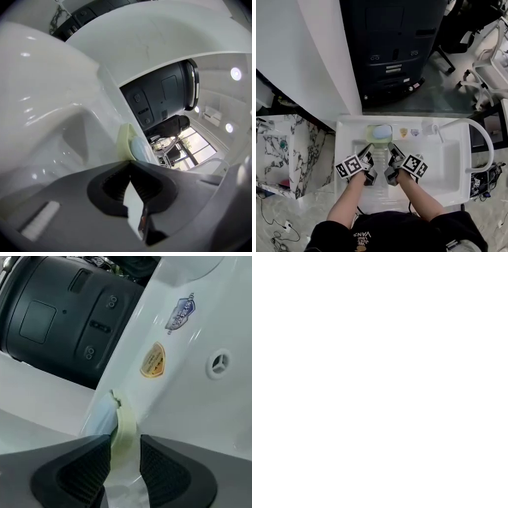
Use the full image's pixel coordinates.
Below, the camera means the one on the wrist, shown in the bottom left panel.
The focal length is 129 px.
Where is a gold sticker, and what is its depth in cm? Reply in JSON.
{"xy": [152, 359], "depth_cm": 13.4}
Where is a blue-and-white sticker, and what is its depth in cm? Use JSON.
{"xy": [182, 316], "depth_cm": 11.1}
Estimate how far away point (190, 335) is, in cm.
9.5
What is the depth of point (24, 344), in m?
0.445
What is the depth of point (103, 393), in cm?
19.9
